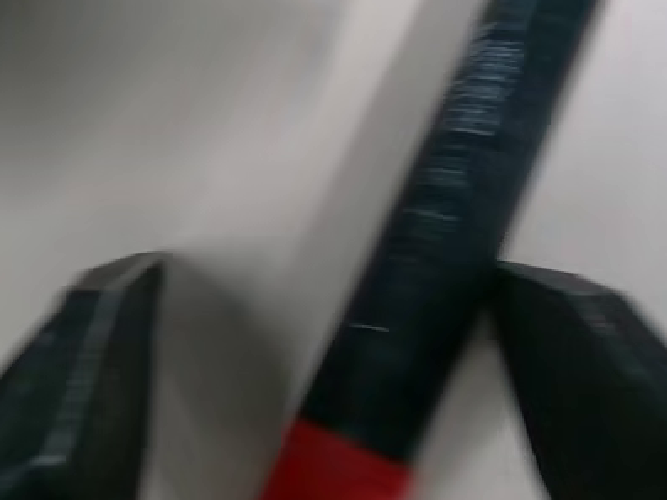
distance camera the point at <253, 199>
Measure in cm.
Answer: 10.7 cm
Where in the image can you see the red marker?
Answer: <450, 223>
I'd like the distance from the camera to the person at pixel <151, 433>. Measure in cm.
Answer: There isn't a person in this view.
